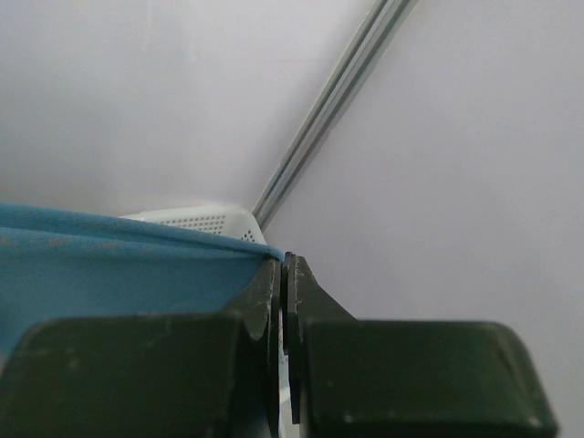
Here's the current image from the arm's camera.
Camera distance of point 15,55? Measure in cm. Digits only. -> 36.2
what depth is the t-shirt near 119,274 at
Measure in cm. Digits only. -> 15.2
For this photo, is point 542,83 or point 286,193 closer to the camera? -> point 542,83
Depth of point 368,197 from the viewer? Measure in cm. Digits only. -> 47.0
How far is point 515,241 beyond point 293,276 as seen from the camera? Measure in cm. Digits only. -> 20.2
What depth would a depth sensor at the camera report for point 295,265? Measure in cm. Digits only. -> 12.6
